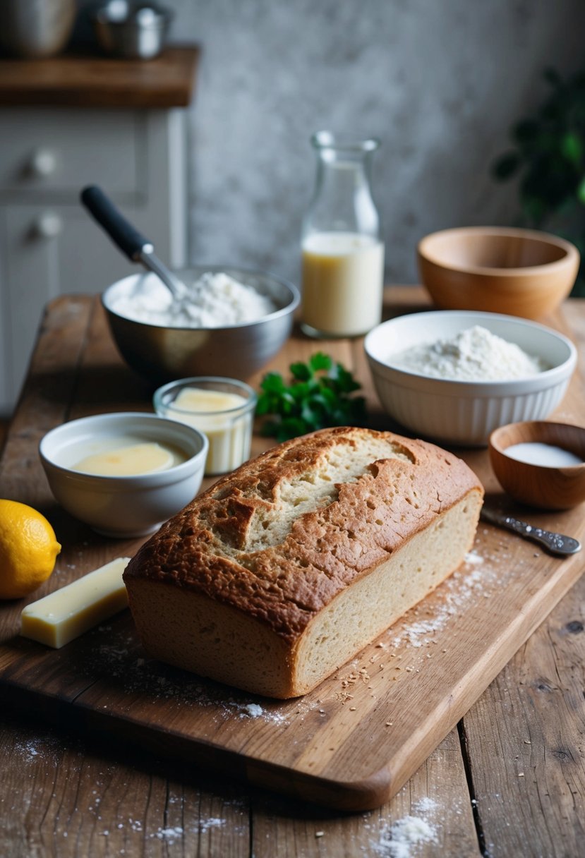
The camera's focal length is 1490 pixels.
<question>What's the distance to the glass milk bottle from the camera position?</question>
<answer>1487 mm.</answer>
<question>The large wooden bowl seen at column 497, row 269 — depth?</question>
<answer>1522 mm.</answer>
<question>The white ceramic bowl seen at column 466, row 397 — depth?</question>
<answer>1223 mm.</answer>
